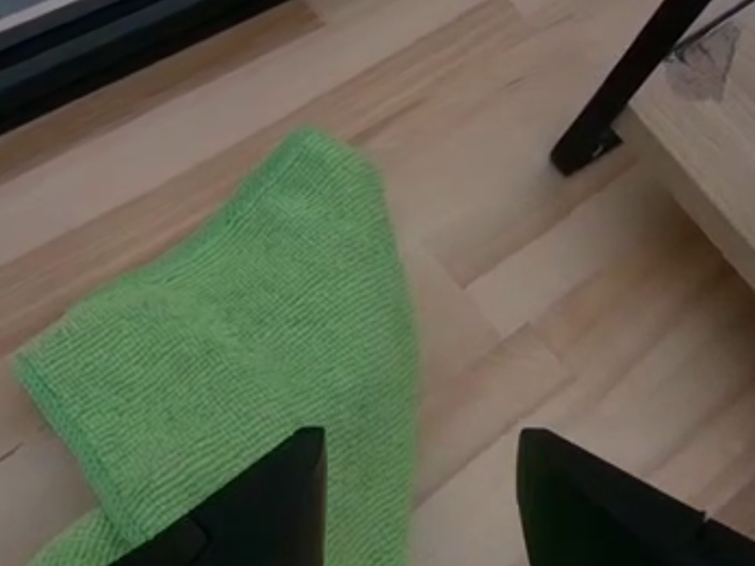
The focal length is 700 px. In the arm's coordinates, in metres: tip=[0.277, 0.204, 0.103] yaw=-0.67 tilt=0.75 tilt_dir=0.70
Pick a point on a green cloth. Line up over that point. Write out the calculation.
Green cloth: at (254, 341)
Going straight down, the gripper lands at: (348, 536)
Error right in the picture ≈ -0.028 m
Error up in the picture ≈ 0.053 m
Picture right, in the arm's axes = (cos(yaw), sin(yaw)) = (cos(-0.67), sin(-0.67)) = (0.784, -0.621)
Picture up, in the arm's axes = (-sin(yaw), cos(yaw)) = (0.621, 0.784)
Move = error right × picture right + error up × picture up = -0.028 × (0.784, -0.621) + 0.053 × (0.621, 0.784) = (0.011, 0.059) m
Target = tip + move = (0.277, 0.204) + (0.011, 0.059) = (0.288, 0.263) m
Distance to move = √(0.011² + 0.059²) = 0.060 m
Already lined up (within 0.02 m)? 0.060 ≥ 0.02, so no
